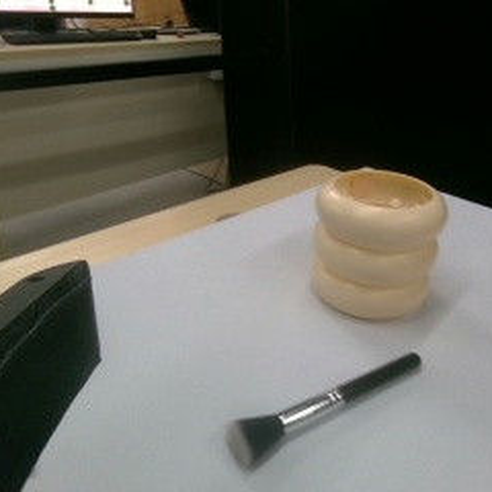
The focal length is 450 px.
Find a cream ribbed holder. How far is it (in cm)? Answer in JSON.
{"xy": [380, 210], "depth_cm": 31.9}
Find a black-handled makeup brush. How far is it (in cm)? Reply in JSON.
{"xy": [257, 433], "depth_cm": 24.8}
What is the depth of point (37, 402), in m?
0.070
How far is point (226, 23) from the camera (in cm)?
129.3
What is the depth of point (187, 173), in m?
2.132
